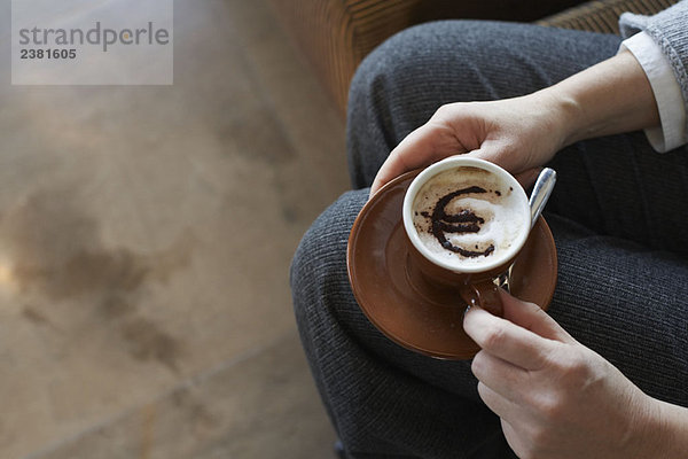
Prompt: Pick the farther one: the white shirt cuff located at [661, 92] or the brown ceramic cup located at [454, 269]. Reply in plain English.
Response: I'd go with the white shirt cuff.

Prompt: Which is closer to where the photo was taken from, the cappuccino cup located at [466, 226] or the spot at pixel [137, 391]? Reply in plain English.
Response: Pretty sure it's the cappuccino cup located at [466, 226].

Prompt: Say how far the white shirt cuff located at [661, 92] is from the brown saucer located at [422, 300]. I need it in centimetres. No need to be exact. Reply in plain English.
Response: About 25 cm apart.

